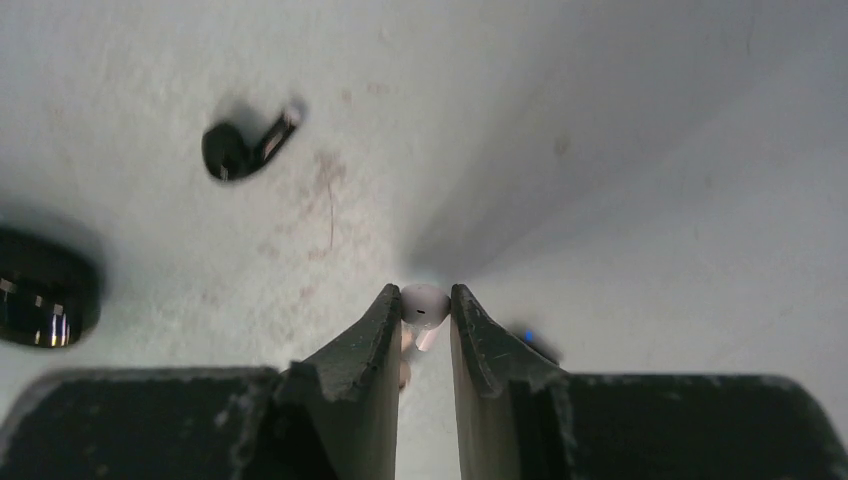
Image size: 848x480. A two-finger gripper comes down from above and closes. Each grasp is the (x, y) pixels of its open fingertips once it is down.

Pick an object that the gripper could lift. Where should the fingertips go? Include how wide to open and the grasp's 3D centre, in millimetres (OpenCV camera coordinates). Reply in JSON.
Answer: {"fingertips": [[196, 37], [279, 231]], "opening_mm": 61, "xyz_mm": [-56, -28, 129]}

